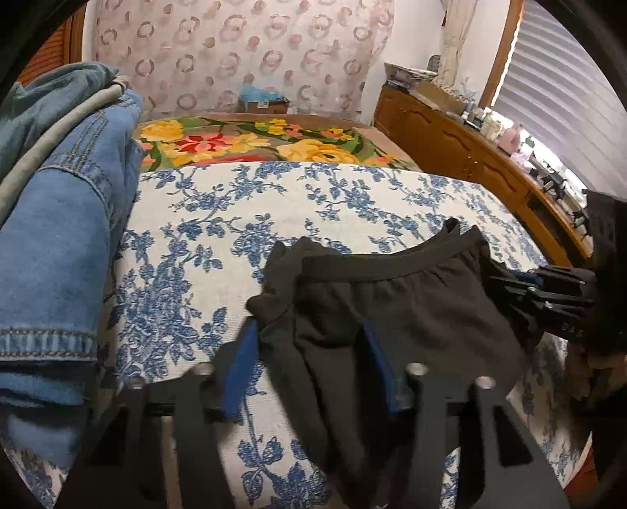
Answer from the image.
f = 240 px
Q1. Which is farther out, the wooden dresser located at (470,153) or the surface at (410,206)?
A1. wooden dresser located at (470,153)

Q2. Give me the range from the camera to the surface at (280,402). Answer in mm. Digits only.
A2. 105

Q3. Compute the norm of the vector from the surface at (446,101) to the blue-flowered bed cover located at (243,219). Answer in mm. Digits only.
A3. 1759

Q4. Give the pixel coordinates of a flowered blanket.
A4. (251,145)

Q5. In three-dimensional space, how far apart are the surface at (481,206) and the surface at (309,216)? Answer in mm. Digits only.
A5. 286

